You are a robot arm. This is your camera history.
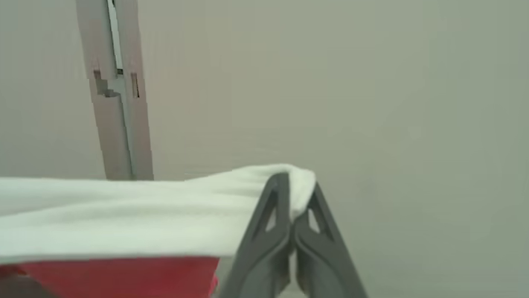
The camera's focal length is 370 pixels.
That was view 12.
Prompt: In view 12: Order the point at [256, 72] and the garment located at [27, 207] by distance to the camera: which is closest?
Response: garment located at [27, 207]

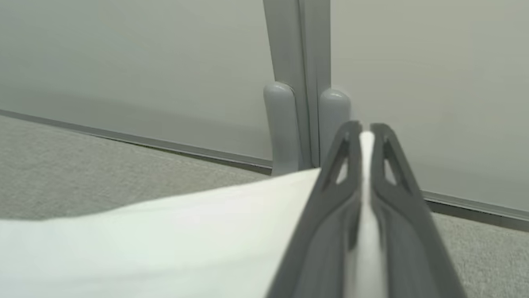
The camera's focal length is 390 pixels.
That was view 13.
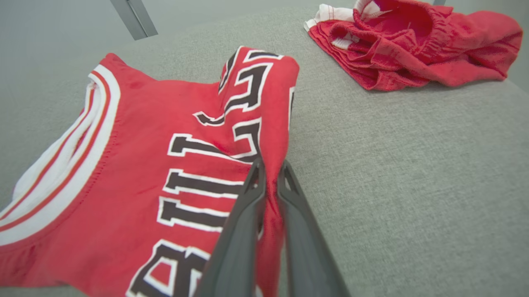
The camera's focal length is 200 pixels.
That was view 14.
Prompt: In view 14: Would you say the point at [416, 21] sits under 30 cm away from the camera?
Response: yep

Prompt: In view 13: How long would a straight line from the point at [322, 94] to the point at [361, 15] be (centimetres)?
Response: 12.1

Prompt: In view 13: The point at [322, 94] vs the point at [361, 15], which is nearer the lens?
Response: point at [361, 15]

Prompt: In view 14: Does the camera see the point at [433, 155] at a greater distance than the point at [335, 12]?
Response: nope

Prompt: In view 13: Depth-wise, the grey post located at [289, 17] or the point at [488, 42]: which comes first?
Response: point at [488, 42]

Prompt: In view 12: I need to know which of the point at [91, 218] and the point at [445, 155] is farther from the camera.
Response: point at [445, 155]

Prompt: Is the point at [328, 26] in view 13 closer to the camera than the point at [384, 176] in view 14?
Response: nope

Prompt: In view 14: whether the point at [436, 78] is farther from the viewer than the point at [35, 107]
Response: nope

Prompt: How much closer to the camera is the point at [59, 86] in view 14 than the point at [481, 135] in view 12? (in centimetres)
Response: 27.6

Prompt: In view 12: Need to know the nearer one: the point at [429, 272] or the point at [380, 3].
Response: point at [380, 3]

